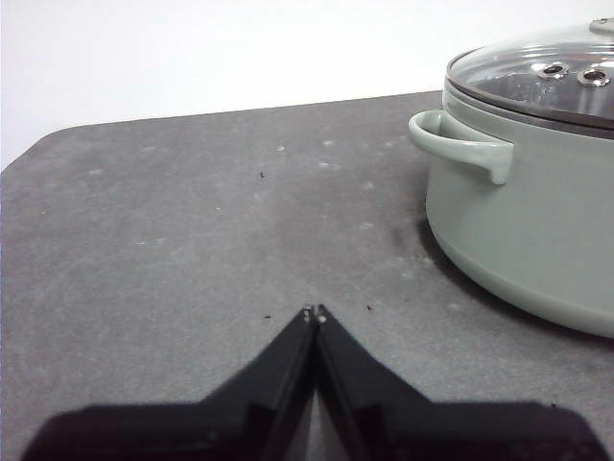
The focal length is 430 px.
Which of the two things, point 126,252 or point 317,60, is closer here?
point 126,252

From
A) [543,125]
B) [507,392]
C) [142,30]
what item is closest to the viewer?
[543,125]

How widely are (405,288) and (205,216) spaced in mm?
220

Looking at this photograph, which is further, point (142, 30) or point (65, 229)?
point (142, 30)

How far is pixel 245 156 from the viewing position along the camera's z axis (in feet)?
1.88

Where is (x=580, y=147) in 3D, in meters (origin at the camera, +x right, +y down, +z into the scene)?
(0.129, -0.040, 0.211)

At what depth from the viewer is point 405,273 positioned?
0.34 meters

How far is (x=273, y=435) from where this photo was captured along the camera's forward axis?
0.07 m

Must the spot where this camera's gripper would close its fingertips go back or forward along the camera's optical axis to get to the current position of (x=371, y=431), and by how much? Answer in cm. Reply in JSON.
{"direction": "back", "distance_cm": 7.2}

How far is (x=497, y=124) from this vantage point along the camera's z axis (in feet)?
0.80

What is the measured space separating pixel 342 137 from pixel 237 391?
1.805 ft

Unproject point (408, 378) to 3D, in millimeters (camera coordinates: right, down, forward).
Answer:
(56, 88, 260)

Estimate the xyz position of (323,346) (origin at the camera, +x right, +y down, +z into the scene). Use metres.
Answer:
(0.002, 0.027, 0.102)

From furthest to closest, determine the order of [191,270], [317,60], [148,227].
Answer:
1. [317,60]
2. [148,227]
3. [191,270]

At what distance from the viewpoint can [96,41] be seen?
2.195ft

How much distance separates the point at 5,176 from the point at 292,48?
1.497ft

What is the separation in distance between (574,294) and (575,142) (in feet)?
0.28

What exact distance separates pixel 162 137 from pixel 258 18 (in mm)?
242

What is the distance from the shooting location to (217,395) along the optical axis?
0.08 metres

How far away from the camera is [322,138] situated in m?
0.61

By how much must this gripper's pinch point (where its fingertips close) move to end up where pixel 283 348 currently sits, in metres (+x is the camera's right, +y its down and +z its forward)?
(-0.007, 0.000, -0.032)

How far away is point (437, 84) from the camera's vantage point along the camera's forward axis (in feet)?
2.58

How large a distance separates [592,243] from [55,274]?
0.39 m

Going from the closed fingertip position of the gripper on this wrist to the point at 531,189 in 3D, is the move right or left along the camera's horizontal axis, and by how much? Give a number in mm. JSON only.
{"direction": "right", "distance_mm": 117}

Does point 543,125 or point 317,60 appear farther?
point 317,60

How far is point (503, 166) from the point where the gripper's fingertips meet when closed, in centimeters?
16.3

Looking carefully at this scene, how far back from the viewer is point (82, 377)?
27.7 centimetres
